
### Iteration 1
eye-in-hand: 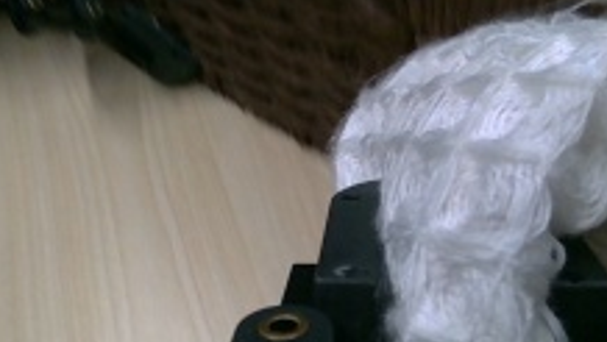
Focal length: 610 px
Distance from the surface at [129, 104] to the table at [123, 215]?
0.064m

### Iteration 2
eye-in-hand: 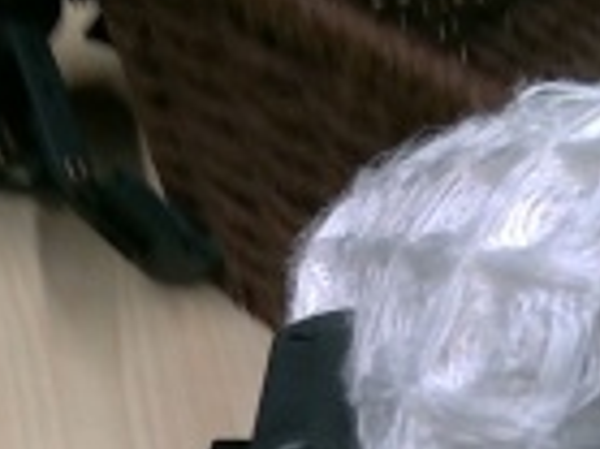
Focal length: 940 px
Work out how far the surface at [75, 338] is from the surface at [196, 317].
0.035m
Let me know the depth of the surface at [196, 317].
0.273m
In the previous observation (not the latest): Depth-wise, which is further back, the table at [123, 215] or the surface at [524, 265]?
The table at [123, 215]
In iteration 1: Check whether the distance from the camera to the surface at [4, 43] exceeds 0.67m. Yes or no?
No
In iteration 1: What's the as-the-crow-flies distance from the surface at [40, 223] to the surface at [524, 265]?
0.226m
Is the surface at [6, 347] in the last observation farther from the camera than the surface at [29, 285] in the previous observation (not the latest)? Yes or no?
Yes
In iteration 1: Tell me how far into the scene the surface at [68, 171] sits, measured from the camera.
0.269m
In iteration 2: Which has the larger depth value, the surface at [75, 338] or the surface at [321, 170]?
The surface at [75, 338]
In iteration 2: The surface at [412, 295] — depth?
0.080m
